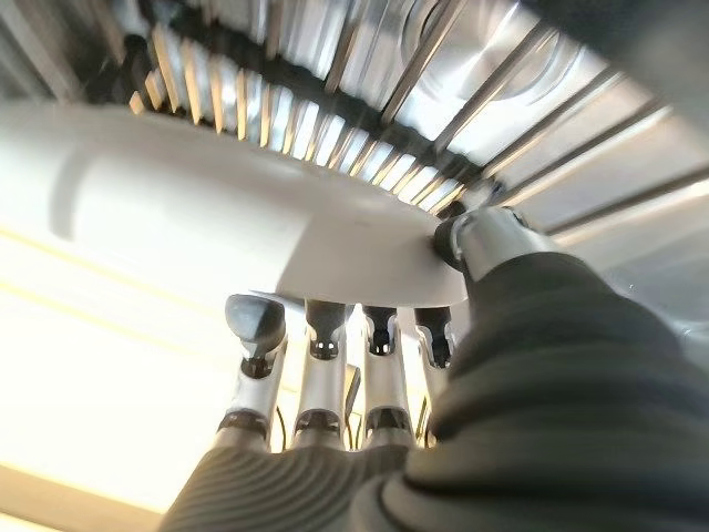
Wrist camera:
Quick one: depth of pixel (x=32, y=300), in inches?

approximately 16.3 inches

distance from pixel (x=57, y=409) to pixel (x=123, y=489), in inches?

approximately 4.8 inches

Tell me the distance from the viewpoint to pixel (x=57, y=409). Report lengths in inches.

approximately 15.7 inches

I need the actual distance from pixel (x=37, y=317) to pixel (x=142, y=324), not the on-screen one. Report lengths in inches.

approximately 4.4 inches

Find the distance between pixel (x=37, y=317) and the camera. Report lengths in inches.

approximately 16.3 inches

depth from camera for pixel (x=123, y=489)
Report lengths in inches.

approximately 15.7 inches

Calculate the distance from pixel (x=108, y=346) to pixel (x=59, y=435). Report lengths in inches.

approximately 4.2 inches

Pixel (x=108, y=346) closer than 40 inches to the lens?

yes

